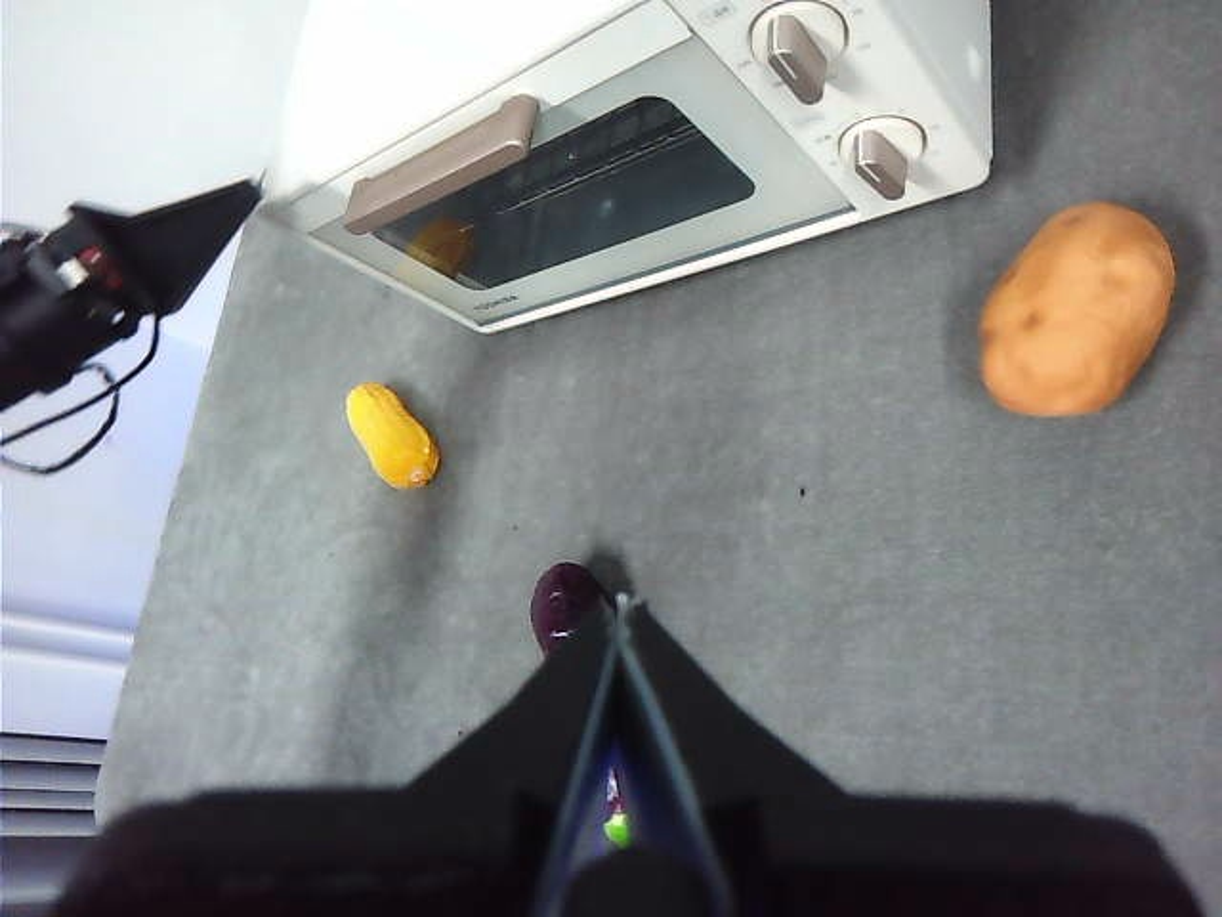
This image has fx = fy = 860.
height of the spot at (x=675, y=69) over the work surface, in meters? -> approximately 0.165 m
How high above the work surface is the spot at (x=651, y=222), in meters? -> approximately 0.079 m
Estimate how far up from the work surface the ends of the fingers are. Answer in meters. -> approximately 0.285 m
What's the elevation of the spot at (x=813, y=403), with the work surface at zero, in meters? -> approximately 0.000 m
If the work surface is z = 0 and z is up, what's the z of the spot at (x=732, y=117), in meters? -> approximately 0.127 m
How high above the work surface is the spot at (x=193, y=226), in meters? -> approximately 0.230 m
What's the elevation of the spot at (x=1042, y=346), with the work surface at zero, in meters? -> approximately 0.053 m
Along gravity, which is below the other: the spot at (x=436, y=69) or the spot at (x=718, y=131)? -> the spot at (x=718, y=131)
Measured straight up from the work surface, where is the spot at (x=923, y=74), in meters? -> approximately 0.107 m
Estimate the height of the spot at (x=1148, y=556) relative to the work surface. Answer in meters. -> approximately 0.000 m
